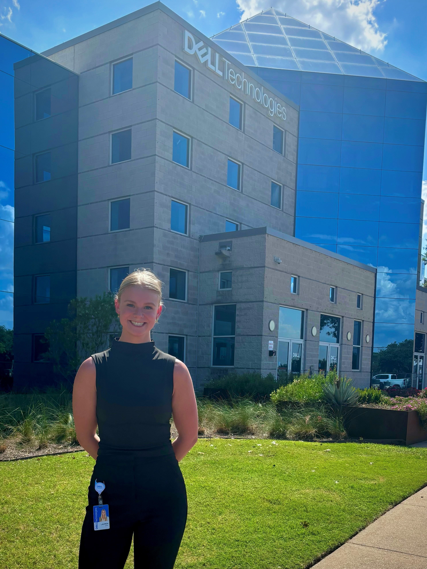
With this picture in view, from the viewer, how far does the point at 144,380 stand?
8.73ft

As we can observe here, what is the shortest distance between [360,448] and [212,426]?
11.1 feet

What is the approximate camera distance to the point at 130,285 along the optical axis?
286cm

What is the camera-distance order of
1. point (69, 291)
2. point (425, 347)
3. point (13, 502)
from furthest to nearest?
point (425, 347) → point (69, 291) → point (13, 502)

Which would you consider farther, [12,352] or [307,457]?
[12,352]

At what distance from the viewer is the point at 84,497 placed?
5930 millimetres

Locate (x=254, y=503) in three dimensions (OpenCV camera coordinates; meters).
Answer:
(0.48, 2.53, 5.98)

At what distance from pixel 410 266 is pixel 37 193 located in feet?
82.4

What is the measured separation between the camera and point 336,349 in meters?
24.1

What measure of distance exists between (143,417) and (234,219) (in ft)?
72.0

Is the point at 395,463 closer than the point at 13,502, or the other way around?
the point at 13,502

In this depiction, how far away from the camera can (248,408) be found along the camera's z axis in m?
12.4

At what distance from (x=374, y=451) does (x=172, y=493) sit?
826 cm

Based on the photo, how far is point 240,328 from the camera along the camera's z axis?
65.7 ft

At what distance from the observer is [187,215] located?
21547 mm

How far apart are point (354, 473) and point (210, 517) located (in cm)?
314

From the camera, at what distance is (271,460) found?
8305 millimetres

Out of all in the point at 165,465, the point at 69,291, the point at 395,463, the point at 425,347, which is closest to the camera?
the point at 165,465

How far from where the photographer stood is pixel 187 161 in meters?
21.8

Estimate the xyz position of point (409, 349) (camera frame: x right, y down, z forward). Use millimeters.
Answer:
(13101, 4386, 34688)

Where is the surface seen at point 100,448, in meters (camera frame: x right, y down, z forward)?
(-0.58, 0.84, 2.65)

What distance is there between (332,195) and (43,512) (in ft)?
106

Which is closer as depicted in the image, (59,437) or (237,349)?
(59,437)
